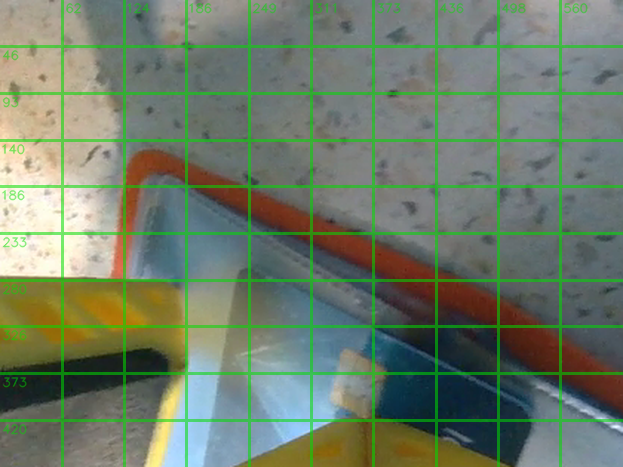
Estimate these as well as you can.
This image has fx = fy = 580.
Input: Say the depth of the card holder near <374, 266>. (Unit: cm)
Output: 9.9 cm
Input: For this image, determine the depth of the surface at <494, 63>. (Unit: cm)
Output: 8.2 cm
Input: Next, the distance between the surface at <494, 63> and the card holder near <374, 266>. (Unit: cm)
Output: 3.8 cm
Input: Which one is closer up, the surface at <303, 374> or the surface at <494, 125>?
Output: the surface at <494, 125>
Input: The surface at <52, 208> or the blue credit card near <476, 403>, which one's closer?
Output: the blue credit card near <476, 403>
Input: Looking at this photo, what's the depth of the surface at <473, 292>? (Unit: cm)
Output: 9.2 cm
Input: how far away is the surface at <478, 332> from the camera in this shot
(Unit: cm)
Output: 9.1 cm
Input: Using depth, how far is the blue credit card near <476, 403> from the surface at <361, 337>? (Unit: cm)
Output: 2.2 cm
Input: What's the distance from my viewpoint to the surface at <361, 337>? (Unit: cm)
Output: 9.8 cm
